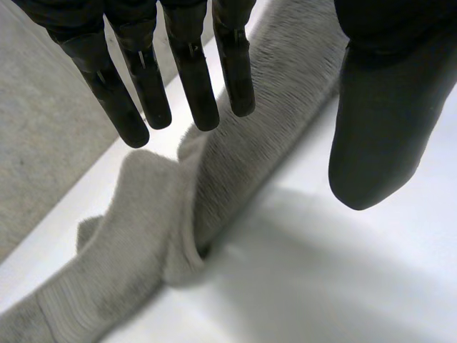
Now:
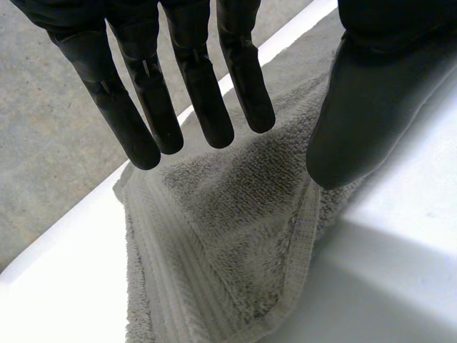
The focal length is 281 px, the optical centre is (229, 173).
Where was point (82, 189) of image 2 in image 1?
[6, 246]
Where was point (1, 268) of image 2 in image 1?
out of view
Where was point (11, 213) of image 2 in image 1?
out of view
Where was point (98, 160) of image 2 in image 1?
[21, 212]
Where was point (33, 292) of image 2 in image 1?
out of view
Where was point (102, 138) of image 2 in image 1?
[22, 190]
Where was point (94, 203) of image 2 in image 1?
[23, 264]
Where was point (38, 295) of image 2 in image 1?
out of view
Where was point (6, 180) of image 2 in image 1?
out of view
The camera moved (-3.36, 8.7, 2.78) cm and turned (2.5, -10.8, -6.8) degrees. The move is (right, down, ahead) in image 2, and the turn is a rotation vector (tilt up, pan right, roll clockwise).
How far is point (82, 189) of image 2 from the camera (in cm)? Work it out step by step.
Match in image 1: (6, 246)
Lens distortion: small
With the camera's turn undone = (6, 246) rotated by (-2.5, 10.8, 6.8) degrees = (74, 229)
Shift in y = 229 - 189 = 40 px
Pixels from centre = 229 - 173 = 56 px
Depth = (focal length * move down - pixels from centre * move ahead) / shift = (281 * 8.7 - 56 * 2.78) / 40 = (2444.7 - 155.68) / 40 = 2289.02 / 40 = 57.2 cm
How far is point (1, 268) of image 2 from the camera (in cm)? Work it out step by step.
Match in image 1: out of view, so can't triangulate
Depth by eye ≈ 53.1 cm
